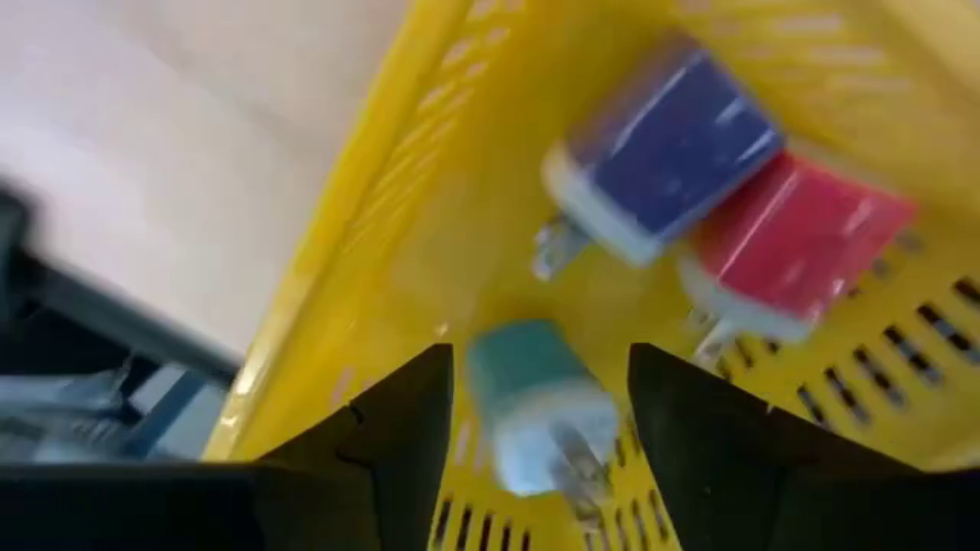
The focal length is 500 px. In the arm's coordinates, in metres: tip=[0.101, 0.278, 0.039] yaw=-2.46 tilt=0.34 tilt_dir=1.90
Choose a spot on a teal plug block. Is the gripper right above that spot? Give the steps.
Teal plug block: pixel (529, 401)
Going straight down, the gripper lands at: (545, 279)
Error right in the picture ≈ -0.003 m
Error up in the picture ≈ -0.010 m
Picture right, in the arm's axes = (cos(yaw), sin(yaw)) = (cos(-2.46), sin(-2.46)) = (-0.777, -0.630)
Picture up, in the arm's axes = (-sin(yaw), cos(yaw)) = (0.630, -0.777)
Move = error right · picture right + error up · picture up = -0.003 · (-0.777, -0.630) + (-0.010) · (0.630, -0.777) = (-0.004, 0.010) m
New position = tip + move = (0.101, 0.278) + (-0.004, 0.010) = (0.097, 0.288) m
Distance to move = √((-0.004)² + 0.010²) = 0.011 m
Lined up (within 0.02 m)? 0.011 < 0.02, so yes
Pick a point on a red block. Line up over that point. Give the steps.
Red block: pixel (797, 236)
Going straight down, the gripper lands at: (545, 279)
Error right in the picture ≈ 0.043 m
Error up in the picture ≈ 0.033 m
Picture right, in the arm's axes = (cos(yaw), sin(yaw)) = (cos(-2.46), sin(-2.46)) = (-0.777, -0.630)
Picture up, in the arm's axes = (-sin(yaw), cos(yaw)) = (0.630, -0.777)
Move = error right · picture right + error up · picture up = 0.043 · (-0.777, -0.630) + 0.033 · (0.630, -0.777) = (-0.013, -0.053) m
New position = tip + move = (0.101, 0.278) + (-0.013, -0.053) = (0.088, 0.225) m
Distance to move = √((-0.013)² + (-0.053)²) = 0.055 m
Lined up before moving (within 0.02 m)? 0.055 ≥ 0.02, so no
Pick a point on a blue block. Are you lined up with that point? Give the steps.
Blue block: pixel (666, 146)
Going straight down, the gripper lands at: (545, 279)
Error right in the picture ≈ 0.017 m
Error up in the picture ≈ 0.049 m
Picture right, in the arm's axes = (cos(yaw), sin(yaw)) = (cos(-2.46), sin(-2.46)) = (-0.777, -0.630)
Picture up, in the arm's axes = (-sin(yaw), cos(yaw)) = (0.630, -0.777)
Move = error right · picture right + error up · picture up = 0.017 · (-0.777, -0.630) + 0.049 · (0.630, -0.777) = (0.018, -0.049) m
New position = tip + move = (0.101, 0.278) + (0.018, -0.049) = (0.119, 0.229) m
Distance to move = √(0.018² + (-0.049)²) = 0.052 m
Lined up (within 0.02 m)? 0.052 ≥ 0.02, so no
